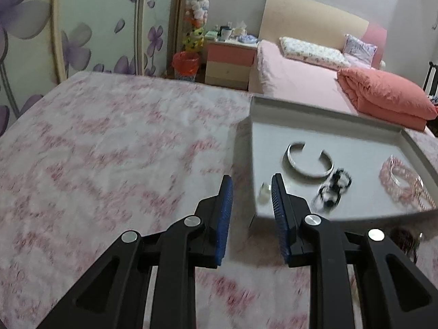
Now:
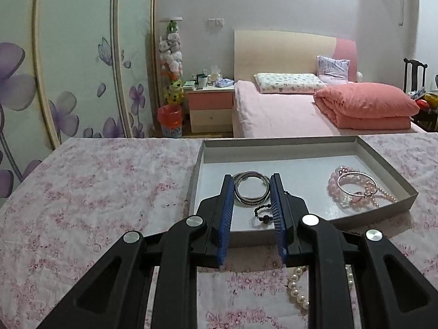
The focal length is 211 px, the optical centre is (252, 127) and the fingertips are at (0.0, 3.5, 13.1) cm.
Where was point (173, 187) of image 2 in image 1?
[214, 147]
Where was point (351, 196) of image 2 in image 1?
[402, 191]
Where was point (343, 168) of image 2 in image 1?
[393, 158]
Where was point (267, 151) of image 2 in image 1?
[313, 120]
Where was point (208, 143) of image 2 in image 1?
[256, 99]
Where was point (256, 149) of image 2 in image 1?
[303, 117]
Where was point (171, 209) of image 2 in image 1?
[213, 177]
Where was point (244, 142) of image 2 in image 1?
[289, 105]
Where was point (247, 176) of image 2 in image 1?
[300, 147]
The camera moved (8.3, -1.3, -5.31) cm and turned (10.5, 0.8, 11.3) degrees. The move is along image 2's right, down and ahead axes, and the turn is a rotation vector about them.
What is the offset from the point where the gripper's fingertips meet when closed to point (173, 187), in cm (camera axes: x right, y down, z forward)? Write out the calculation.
In image 1: (214, 147)
Lens distortion: too large to triangulate
Depth: about 30.3 cm
Right of the camera: about -12.3 cm
Down from the camera: about 9.2 cm
From the fingertips = (right, down, depth) - fingertips = (-12.3, 9.2, 30.3) - (0.0, 3.5, 13.1) = (-12.3, 5.7, 17.2) cm
Is that point where the fingertips would close? no
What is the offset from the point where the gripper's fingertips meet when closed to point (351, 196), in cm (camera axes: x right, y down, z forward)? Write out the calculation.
In image 1: (402, 191)
Lens distortion: too large to triangulate
Depth: about 27.5 cm
Right of the camera: about 14.8 cm
Down from the camera: about 10.1 cm
From the fingertips = (right, down, depth) - fingertips = (14.8, 10.1, 27.5) - (0.0, 3.5, 13.1) = (14.8, 6.6, 14.4) cm
Is that point where the fingertips would close? no
